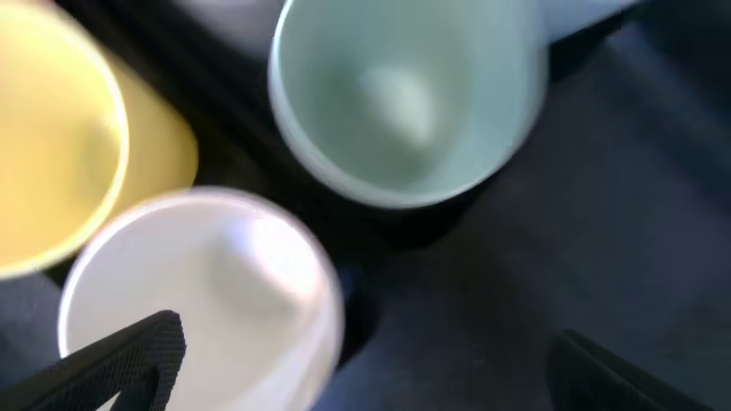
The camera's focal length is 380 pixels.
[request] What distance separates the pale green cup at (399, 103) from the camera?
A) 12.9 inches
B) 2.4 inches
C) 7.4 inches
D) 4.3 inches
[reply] C) 7.4 inches
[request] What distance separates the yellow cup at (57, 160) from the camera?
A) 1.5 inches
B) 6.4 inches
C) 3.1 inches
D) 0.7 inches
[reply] B) 6.4 inches
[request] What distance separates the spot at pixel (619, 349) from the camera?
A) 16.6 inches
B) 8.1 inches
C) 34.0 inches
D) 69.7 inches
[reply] B) 8.1 inches
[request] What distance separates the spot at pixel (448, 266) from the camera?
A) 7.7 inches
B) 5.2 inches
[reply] A) 7.7 inches
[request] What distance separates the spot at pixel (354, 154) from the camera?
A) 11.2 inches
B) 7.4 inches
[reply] B) 7.4 inches
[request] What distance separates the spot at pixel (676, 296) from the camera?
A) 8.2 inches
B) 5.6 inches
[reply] A) 8.2 inches
